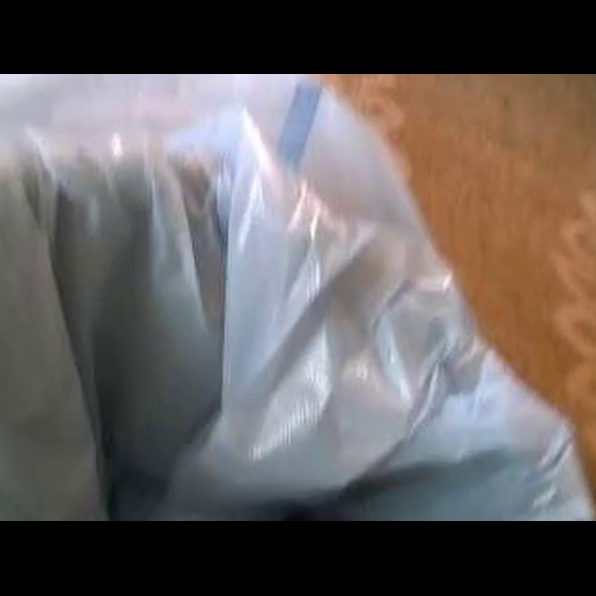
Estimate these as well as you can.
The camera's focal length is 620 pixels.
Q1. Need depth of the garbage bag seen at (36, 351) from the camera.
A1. 13.1 cm.

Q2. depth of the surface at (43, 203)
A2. 13.0 cm.

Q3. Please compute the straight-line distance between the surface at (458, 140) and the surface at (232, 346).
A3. 50.8 cm.

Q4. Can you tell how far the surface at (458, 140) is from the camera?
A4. 60.6 cm.

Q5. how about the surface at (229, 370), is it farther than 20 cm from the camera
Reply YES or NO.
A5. NO.

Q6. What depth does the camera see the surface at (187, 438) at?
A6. 15.4 cm.

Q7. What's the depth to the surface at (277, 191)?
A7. 14.0 cm.

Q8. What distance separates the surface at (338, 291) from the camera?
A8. 14.2 cm.

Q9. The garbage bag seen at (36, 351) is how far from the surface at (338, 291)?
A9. 6.8 cm.

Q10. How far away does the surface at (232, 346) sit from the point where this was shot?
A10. 14.4 cm.

